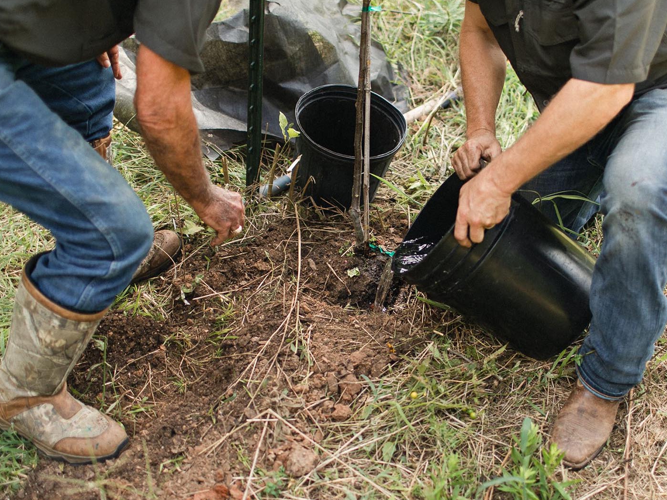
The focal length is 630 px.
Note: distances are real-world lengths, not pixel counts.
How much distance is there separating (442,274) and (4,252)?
1.70 metres

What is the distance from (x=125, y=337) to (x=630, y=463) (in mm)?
1676

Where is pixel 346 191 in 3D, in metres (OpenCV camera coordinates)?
(0.06, -0.24, 2.59)

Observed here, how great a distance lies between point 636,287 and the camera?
1.74 metres

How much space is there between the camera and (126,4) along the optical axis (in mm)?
1577

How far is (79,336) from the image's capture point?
1683mm

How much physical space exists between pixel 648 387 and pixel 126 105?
2468 mm

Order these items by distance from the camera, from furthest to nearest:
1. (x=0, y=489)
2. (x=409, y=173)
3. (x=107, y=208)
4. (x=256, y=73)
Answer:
(x=409, y=173)
(x=256, y=73)
(x=0, y=489)
(x=107, y=208)

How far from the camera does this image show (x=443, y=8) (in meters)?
3.97

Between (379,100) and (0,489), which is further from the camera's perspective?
(379,100)

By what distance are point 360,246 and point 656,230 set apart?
111 cm

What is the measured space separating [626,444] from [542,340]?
1.35 ft

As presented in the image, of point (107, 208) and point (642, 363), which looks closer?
point (107, 208)

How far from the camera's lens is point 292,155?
2.99 meters

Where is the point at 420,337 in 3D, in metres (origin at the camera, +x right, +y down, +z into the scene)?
(0.31, 0.31, 2.21)

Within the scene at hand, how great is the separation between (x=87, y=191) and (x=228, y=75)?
1.75 metres

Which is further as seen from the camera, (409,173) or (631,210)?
(409,173)

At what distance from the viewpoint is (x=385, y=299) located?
2.35 meters

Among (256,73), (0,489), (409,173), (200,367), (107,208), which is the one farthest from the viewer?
(409,173)

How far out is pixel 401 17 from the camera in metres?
3.99

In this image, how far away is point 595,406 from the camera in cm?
196

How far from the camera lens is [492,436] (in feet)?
6.40

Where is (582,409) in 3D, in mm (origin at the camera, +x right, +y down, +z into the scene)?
(785, 504, 1964)
